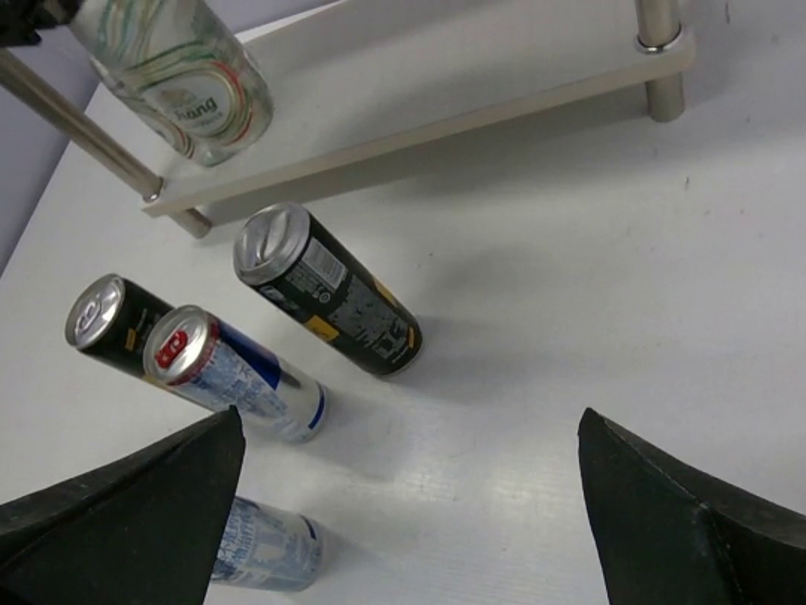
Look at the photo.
Side offset from my fingertips to the shelf leg at pixel (660,23) (centimeters)? Roughly is fine. right by 15
how far the dark-sided can at pixel (112,317) from gripper fingers
Report lengths in centimeters. Roughly is fine. Just the number. 30
What is the depth gap between the gripper fingertips and the shelf leg at pixel (660,23), along the approach direction only (centimeters)? Roughly is fine. Just the number. 31
The silver can at pixel (272,548), relative to the gripper: left side or right side? left
Give the depth of the silver can at pixel (272,548) relative to the camera. Report lengths in centimeters. Roughly is fine. Just the number. 36
